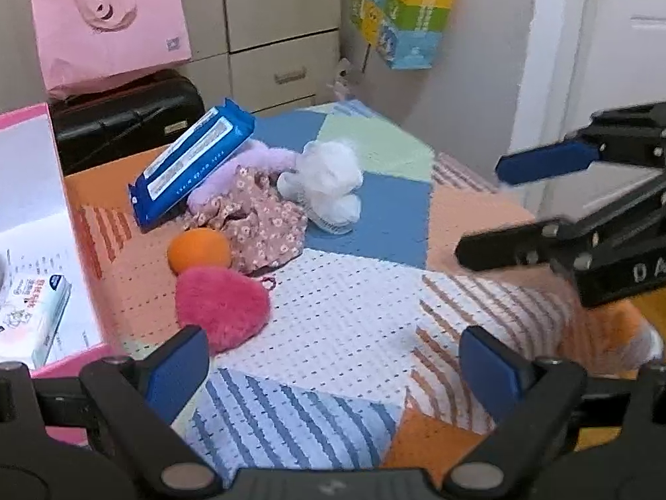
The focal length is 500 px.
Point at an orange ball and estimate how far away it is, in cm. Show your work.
Position in the image: (200, 250)
Edge pixels: (166, 255), (230, 245)
Size in pixels = √((230 - 166)² + (255 - 245)²) = 65 px
Actual size ≈ 4.7 cm
Distance = focal length × actual size / size in pixels = 500 × 4.7 / 65 = 36.2 cm
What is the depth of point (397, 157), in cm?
50.1
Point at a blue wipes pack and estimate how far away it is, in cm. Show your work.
Position in the image: (192, 161)
Edge pixels: (133, 212), (243, 110)
Size in pixels = √((243 - 133)² + (212 - 110)²) = 150 px
Actual size ≈ 13.1 cm
Distance = focal length × actual size / size in pixels = 500 × 13.1 / 150 = 43.7 cm
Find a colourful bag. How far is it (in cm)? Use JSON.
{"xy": [403, 8], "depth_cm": 92.0}
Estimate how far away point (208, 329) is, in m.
0.288
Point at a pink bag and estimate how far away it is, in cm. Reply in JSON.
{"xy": [109, 12], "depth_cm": 87.8}
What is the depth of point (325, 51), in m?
1.375
